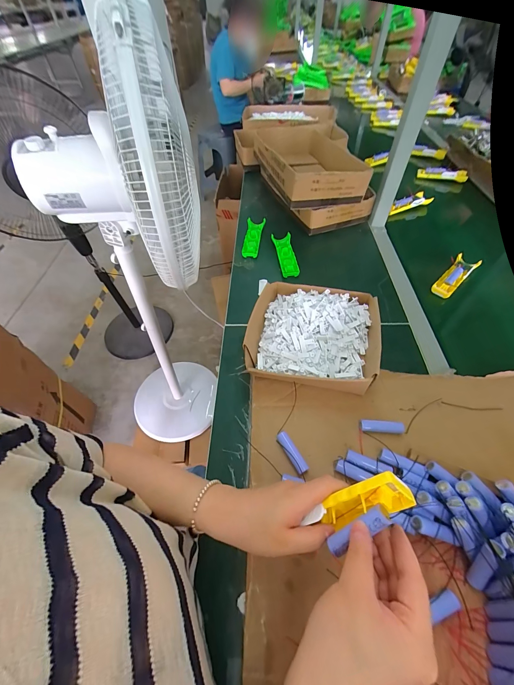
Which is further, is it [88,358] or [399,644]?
[88,358]

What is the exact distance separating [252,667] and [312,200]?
2.781 ft

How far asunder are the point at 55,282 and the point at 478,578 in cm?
210.9

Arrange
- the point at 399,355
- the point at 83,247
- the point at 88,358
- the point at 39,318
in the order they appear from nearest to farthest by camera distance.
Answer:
the point at 399,355 < the point at 83,247 < the point at 88,358 < the point at 39,318

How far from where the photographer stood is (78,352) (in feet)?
4.709

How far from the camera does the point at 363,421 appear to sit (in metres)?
0.446

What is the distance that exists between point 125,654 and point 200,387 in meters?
1.071

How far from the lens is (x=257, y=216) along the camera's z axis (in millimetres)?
854

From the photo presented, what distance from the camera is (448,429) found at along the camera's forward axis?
45.5 cm

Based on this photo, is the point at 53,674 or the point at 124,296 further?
the point at 124,296

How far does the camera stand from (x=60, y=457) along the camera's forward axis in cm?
25.8

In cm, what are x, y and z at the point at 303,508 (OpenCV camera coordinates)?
(4.8, 17.2, 28.5)

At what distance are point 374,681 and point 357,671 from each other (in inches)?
0.46

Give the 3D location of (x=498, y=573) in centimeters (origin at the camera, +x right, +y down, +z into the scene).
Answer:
(26.8, 25.6, 30.6)

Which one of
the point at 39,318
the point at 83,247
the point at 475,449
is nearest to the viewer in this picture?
the point at 475,449

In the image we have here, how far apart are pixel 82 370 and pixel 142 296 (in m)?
0.894

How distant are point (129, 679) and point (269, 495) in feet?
0.538

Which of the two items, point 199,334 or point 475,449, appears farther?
point 199,334

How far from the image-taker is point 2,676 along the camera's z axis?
0.132 metres

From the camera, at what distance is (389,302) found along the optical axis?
66.9 centimetres

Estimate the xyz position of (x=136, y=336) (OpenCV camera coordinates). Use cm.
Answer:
(-62.5, -3.1, 143.2)

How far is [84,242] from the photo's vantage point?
985 millimetres

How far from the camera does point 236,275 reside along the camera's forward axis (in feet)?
2.348
